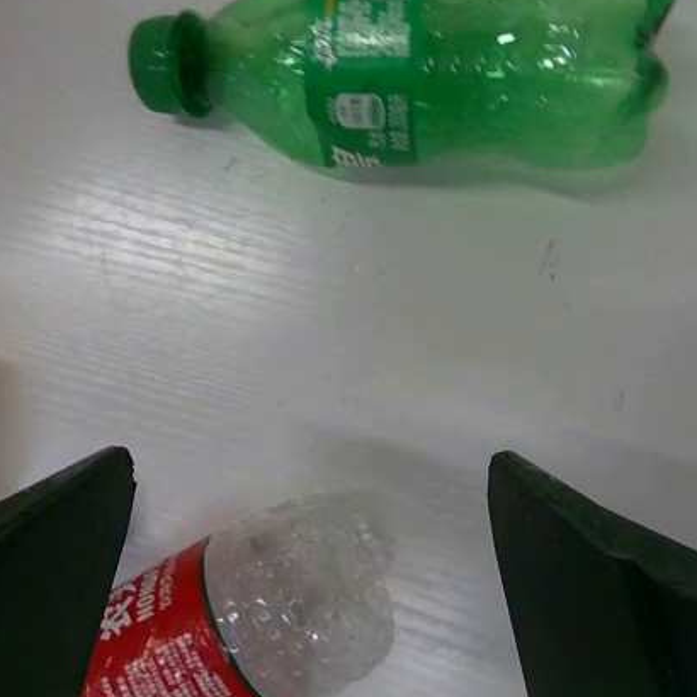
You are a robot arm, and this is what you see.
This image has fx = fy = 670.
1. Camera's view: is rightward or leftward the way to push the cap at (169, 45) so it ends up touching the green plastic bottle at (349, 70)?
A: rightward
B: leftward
A
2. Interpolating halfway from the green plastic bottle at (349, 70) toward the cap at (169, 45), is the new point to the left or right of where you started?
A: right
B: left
B
